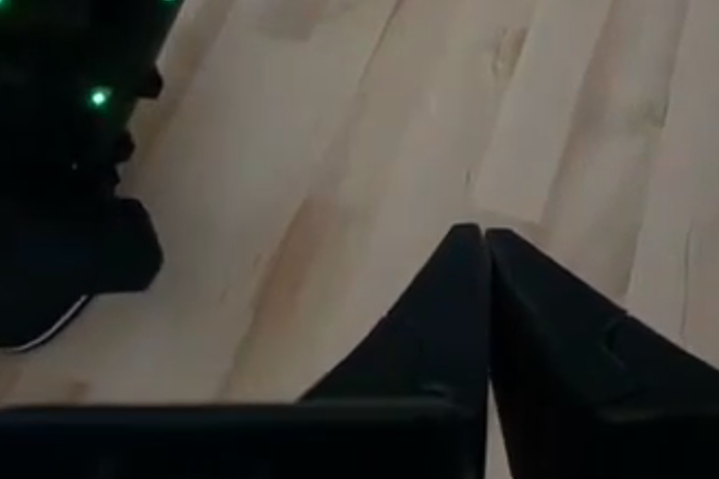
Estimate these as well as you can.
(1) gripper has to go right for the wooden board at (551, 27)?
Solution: Yes
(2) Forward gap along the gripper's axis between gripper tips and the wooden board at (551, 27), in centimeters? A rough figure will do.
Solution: 36 centimeters
